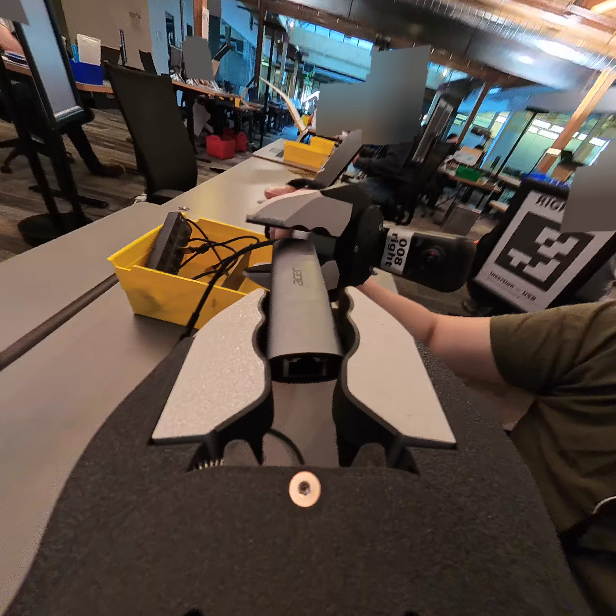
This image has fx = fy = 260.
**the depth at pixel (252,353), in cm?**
About 8.6 cm.

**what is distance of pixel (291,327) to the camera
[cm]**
10.2 cm or so.

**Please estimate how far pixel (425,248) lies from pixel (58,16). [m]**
Roughly 8.317 m in a straight line.

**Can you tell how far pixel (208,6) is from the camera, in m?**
4.921 m.

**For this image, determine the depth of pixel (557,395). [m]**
About 0.323 m from the camera.

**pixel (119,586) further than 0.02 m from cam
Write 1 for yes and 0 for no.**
1

